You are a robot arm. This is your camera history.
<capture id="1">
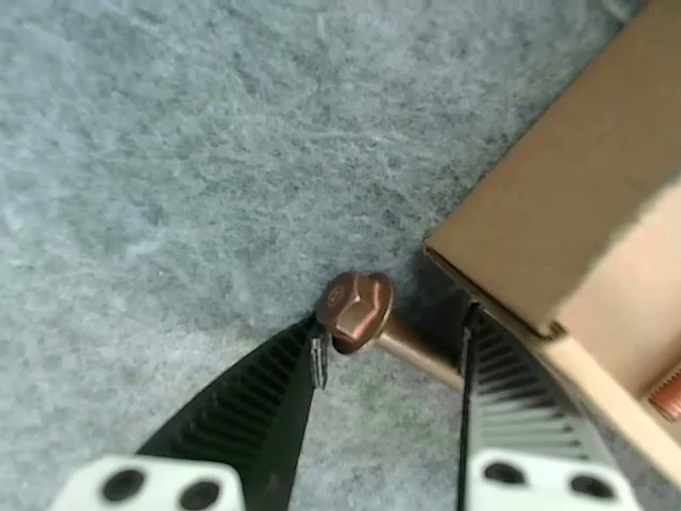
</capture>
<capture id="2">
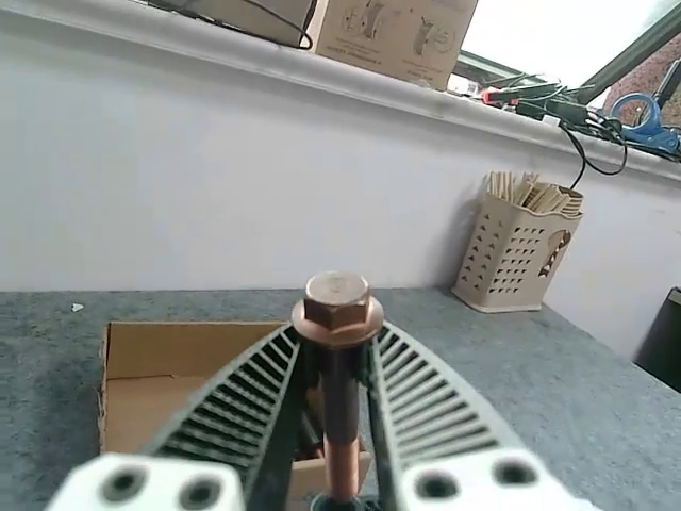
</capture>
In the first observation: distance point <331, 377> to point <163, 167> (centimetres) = 6.5
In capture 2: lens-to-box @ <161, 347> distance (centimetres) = 39.5
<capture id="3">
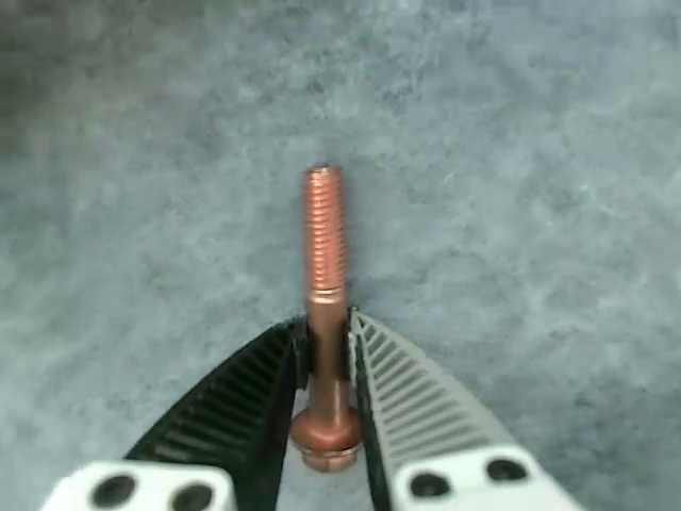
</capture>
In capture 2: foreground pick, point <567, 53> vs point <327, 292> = point <327, 292>
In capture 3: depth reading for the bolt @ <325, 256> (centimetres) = 11.2
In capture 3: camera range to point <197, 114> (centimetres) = 10.8
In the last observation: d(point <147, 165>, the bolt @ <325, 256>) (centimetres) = 4.6
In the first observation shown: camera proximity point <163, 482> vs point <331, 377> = point <163, 482>
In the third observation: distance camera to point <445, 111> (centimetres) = 10.5
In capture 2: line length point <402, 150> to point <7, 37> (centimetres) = 43.7
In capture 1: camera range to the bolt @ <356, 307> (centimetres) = 10.7
